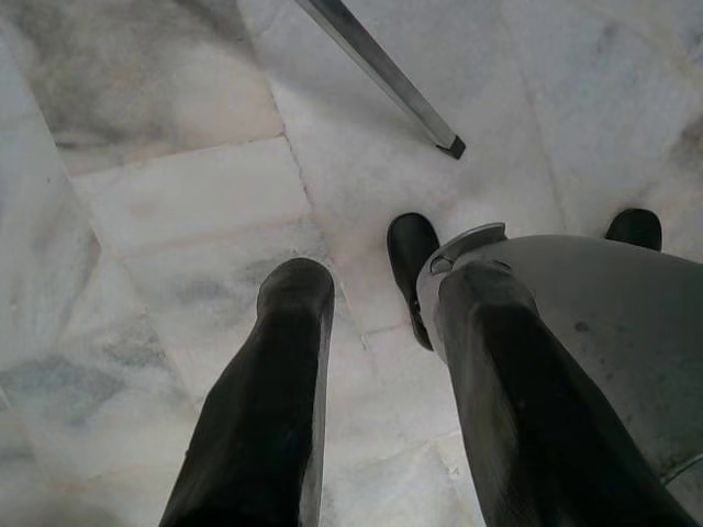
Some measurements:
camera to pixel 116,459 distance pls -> 61.8 centimetres
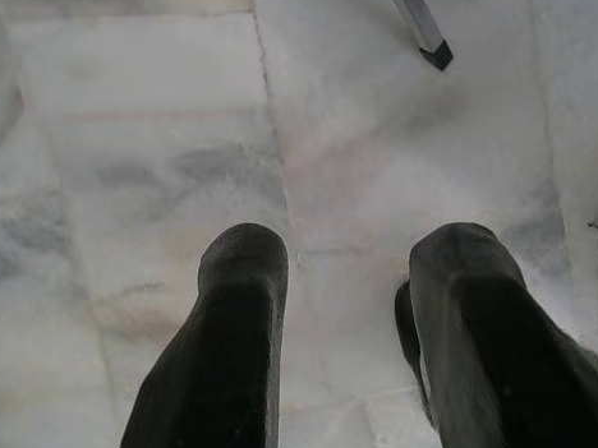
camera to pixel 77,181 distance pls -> 59.5 centimetres
